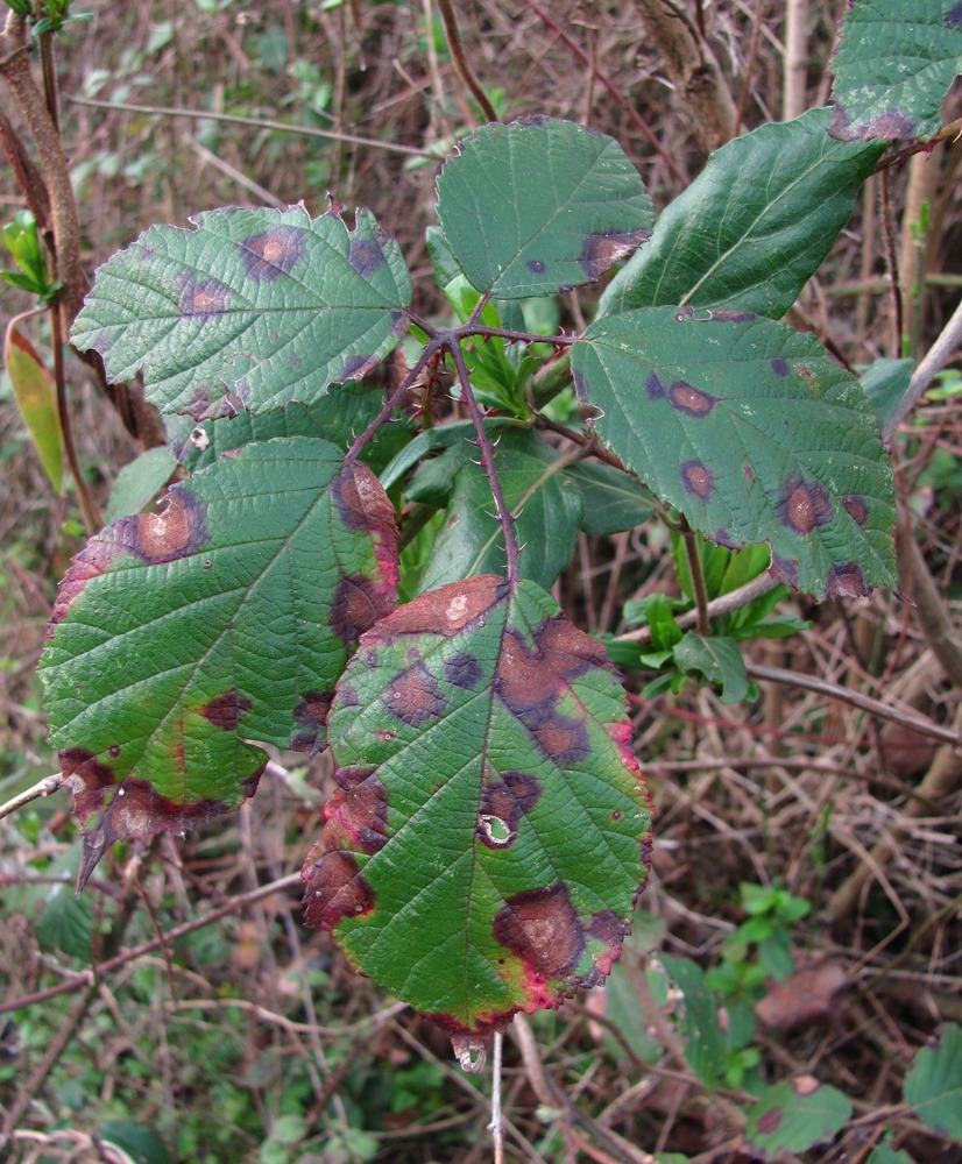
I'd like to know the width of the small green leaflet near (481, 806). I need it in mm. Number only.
48
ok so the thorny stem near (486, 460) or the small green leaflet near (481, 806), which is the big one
small green leaflet
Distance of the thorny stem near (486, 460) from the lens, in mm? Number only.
228
